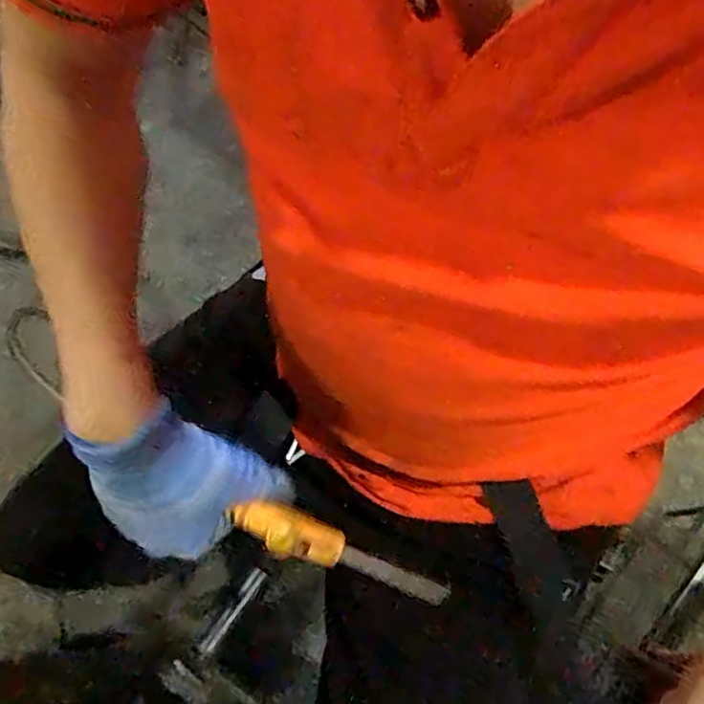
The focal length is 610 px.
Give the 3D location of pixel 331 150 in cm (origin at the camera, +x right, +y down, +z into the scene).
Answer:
(-0.8, -7.8, 23.6)

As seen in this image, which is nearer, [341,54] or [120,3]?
[341,54]

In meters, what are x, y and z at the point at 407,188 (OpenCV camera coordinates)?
(0.021, -0.061, 0.226)

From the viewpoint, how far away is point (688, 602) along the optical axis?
2.624 ft

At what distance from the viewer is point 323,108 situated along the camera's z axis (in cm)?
22.5

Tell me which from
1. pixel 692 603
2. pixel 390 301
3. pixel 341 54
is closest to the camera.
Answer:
pixel 341 54

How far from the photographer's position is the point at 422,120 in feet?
0.66

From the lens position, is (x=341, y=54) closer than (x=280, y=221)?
Yes

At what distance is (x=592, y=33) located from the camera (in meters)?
0.16

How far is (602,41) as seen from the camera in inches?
6.27

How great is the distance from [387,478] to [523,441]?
110mm

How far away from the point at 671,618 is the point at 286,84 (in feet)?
2.80

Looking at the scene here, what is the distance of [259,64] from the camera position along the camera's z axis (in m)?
0.23

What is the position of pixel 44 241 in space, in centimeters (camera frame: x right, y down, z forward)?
(-16.6, -6.0, 32.9)

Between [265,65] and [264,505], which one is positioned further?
[264,505]

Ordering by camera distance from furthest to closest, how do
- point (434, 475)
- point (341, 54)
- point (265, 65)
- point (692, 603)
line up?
point (692, 603) → point (434, 475) → point (265, 65) → point (341, 54)

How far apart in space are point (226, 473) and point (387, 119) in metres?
0.21

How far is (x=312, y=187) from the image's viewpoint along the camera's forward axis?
25.5 centimetres

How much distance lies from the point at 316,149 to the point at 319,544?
0.23 metres

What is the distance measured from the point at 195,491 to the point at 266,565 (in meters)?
0.20

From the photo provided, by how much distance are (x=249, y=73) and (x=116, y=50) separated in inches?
6.04

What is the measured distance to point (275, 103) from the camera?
9.32 inches

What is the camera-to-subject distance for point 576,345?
0.816 feet
